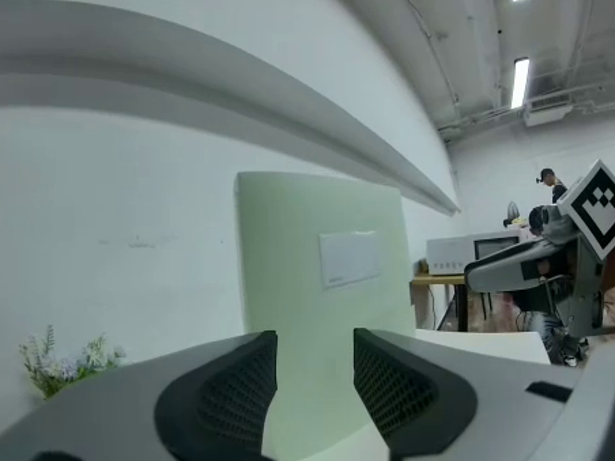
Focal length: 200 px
The pale rectangular label has a width of 2.2 in.
The distance between the lens and the pale rectangular label is 8.9 in.
